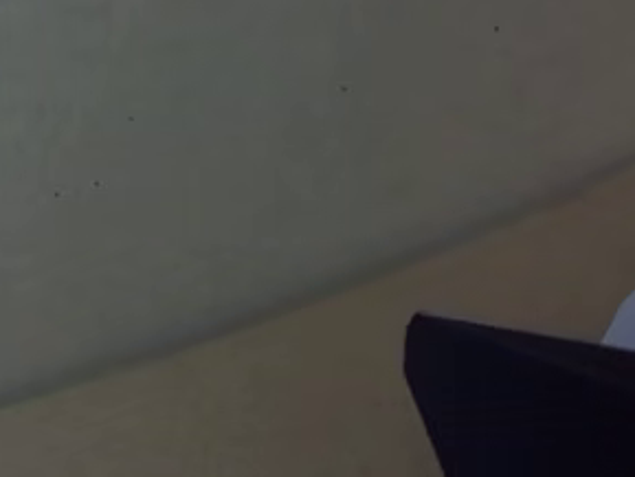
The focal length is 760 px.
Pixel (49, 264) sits 51.2 cm from the camera.
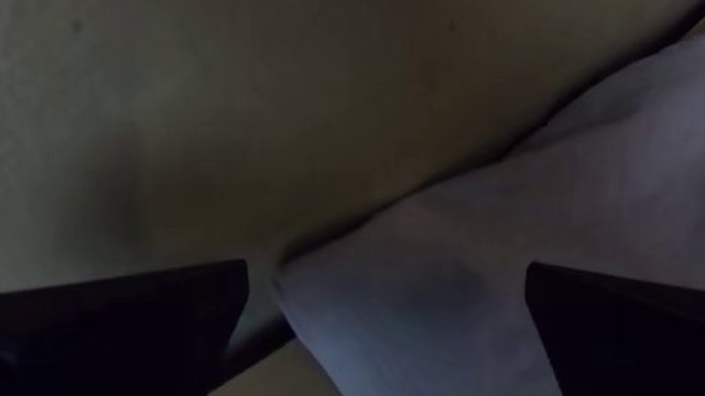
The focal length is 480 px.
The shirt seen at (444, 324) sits 14.4 cm from the camera.
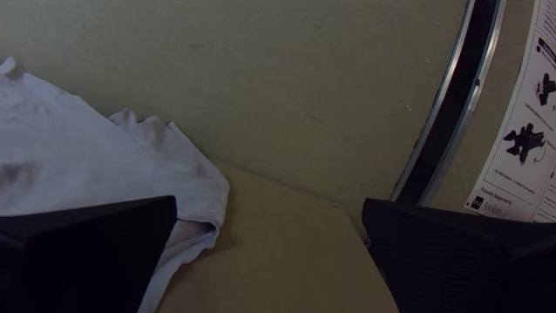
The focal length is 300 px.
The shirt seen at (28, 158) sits 27.1 cm from the camera.
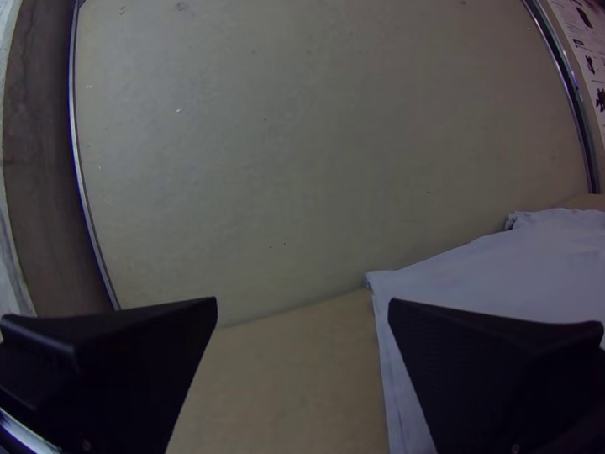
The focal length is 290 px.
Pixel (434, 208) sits 59.8 cm from the camera.
